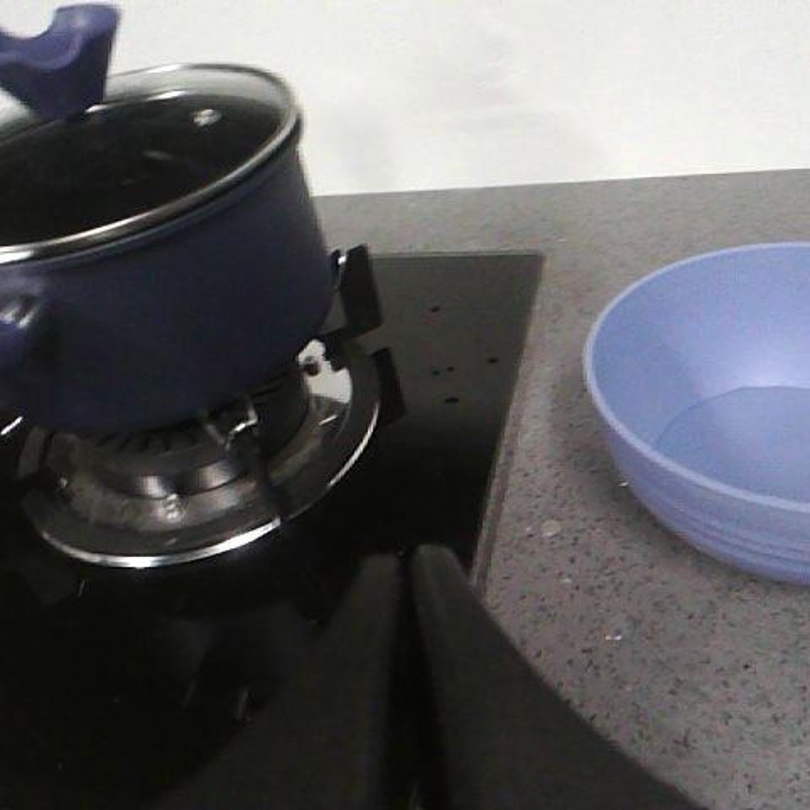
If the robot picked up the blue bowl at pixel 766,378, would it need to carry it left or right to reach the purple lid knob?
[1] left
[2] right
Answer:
[1] left
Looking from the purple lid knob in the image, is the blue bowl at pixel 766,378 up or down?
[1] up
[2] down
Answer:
[2] down
